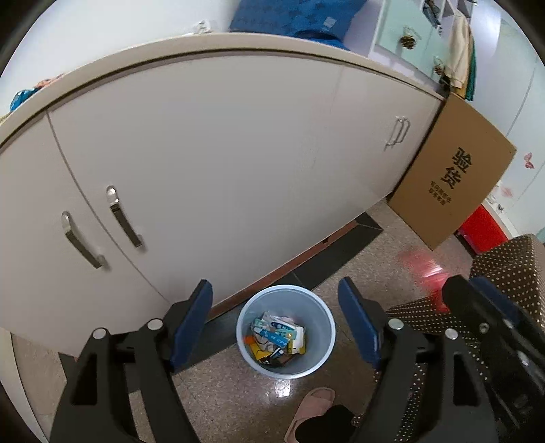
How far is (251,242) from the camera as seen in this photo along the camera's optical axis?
48.2cm

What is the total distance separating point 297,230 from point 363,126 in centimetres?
33.9

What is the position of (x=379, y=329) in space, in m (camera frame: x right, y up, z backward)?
(0.043, -0.041, -0.070)

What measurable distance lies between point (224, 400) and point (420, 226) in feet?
4.299

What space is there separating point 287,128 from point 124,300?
433 mm

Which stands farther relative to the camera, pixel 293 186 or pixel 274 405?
pixel 274 405

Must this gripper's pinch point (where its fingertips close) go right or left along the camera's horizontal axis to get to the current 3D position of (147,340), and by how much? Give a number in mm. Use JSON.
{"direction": "left", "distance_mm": 47}

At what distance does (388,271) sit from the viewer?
895mm

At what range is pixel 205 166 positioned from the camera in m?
0.247

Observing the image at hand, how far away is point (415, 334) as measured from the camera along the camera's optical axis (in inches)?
2.46

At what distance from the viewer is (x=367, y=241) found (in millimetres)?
989

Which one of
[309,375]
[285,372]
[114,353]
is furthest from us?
[309,375]

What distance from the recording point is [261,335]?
599 millimetres

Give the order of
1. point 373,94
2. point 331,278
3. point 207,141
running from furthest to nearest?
1. point 331,278
2. point 373,94
3. point 207,141

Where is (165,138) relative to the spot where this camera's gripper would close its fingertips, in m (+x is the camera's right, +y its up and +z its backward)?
(-0.113, 0.127, -0.053)

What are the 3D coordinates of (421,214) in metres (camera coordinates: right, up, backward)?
(0.866, 0.076, -1.006)

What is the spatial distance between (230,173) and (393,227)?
1094 mm

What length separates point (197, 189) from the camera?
0.267 m

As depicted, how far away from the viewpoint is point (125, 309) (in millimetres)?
344

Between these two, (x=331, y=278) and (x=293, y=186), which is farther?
(x=331, y=278)

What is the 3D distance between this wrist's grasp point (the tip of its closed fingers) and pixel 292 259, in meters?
0.717

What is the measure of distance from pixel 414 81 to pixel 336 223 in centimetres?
62.0

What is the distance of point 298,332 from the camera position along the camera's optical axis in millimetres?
601

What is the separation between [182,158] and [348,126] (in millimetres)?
330

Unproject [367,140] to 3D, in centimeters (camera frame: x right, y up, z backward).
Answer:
(23.9, 22.3, -46.6)

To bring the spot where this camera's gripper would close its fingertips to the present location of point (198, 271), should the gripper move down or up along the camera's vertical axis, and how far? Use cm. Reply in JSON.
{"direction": "down", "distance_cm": 6.0}
